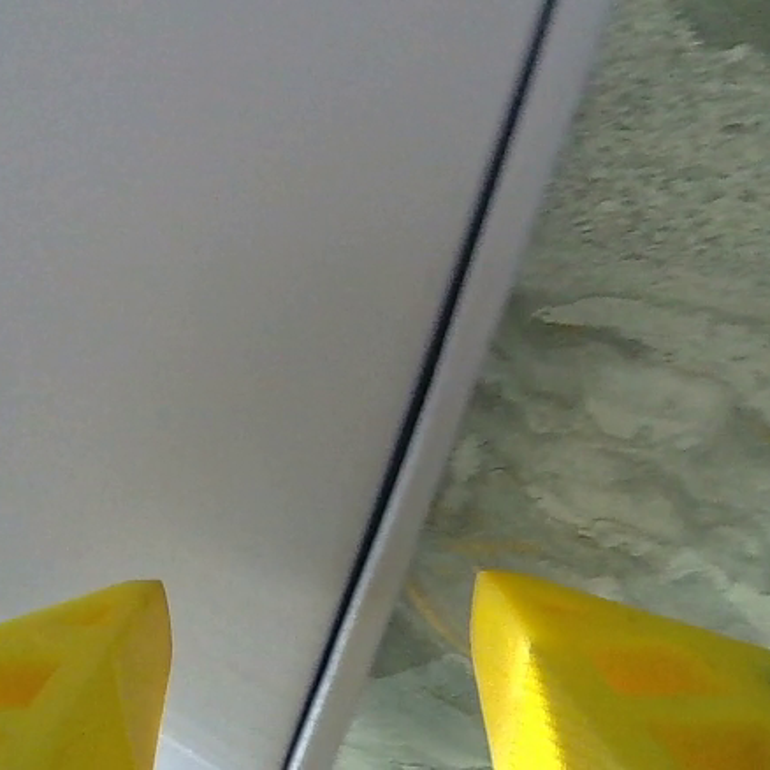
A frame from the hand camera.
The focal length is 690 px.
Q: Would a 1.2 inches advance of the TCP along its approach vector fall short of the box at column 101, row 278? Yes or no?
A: yes
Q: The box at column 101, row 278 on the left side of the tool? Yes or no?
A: yes
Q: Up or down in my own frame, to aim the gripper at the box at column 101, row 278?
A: up
